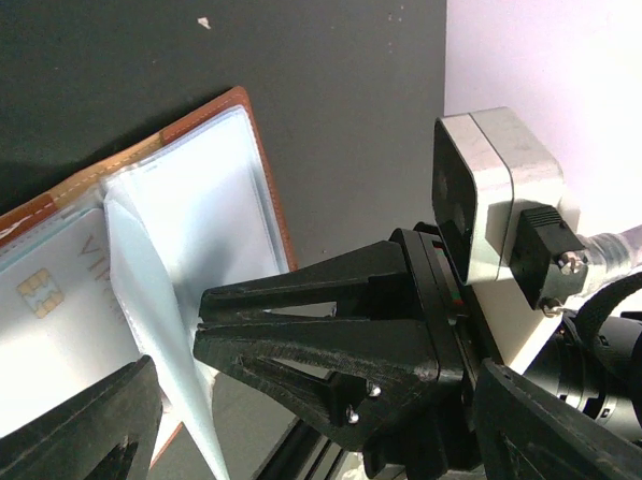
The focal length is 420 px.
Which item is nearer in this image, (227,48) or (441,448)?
(441,448)

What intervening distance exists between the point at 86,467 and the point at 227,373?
9.1 centimetres

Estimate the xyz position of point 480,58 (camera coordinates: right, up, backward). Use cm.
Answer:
(23.2, 26.5, -61.5)

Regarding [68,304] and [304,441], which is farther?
[304,441]

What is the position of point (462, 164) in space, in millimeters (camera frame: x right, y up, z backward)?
(38, 20, -115)

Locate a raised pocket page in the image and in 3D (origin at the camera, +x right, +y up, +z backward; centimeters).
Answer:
[153, 302], at (-5.2, -1.9, -13.1)

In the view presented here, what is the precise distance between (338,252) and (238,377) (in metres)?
0.160

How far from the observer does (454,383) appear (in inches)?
5.33

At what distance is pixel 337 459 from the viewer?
341 mm

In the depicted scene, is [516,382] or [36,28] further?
[36,28]

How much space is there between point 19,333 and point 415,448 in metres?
0.129

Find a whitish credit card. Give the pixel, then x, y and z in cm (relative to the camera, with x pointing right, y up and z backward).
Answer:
[45,302], at (-7.6, -1.7, -11.5)

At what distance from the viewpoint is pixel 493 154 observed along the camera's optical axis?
0.115 m

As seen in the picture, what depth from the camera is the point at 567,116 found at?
0.597 meters

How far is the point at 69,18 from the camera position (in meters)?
0.117

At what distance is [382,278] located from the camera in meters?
0.160

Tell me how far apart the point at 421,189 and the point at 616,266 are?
425 millimetres

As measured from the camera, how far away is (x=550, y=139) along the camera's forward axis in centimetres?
61.5

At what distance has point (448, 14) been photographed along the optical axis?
0.613 metres
